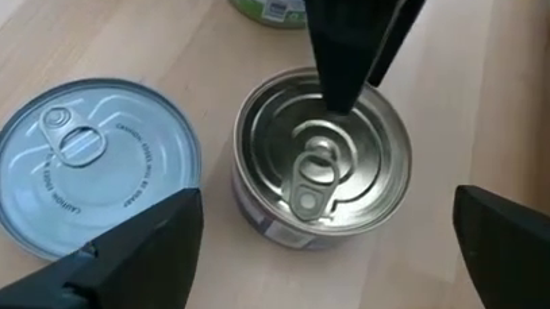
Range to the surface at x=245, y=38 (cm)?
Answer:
It's roughly 27.0 cm from the lens.
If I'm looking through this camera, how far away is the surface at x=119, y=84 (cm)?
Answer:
It's 20.5 cm away.
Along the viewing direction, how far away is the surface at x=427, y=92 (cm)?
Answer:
I'd estimate 28.1 cm.
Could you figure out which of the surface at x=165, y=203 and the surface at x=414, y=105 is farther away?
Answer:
Farther: the surface at x=414, y=105
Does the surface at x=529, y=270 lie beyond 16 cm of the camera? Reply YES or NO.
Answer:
NO
